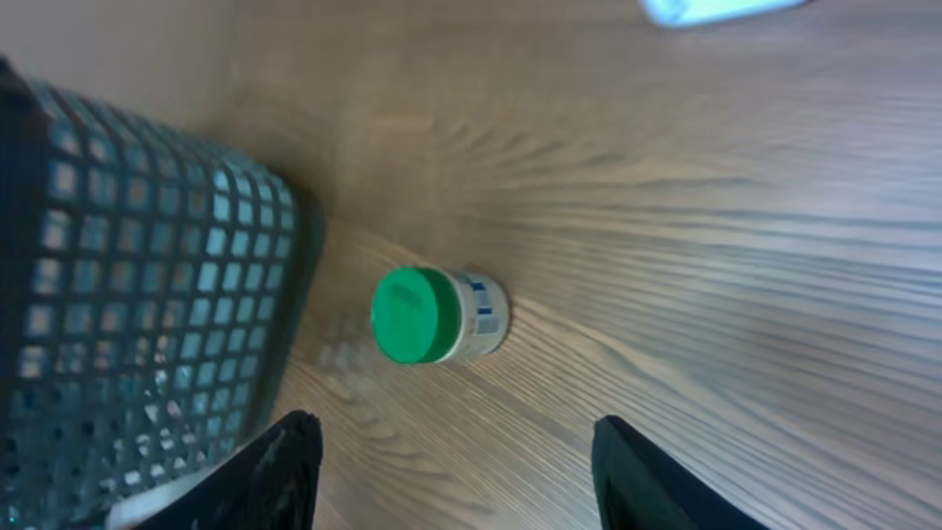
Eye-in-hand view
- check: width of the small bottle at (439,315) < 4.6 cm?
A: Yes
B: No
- B: No
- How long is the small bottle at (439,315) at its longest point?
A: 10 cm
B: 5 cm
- A: 10 cm
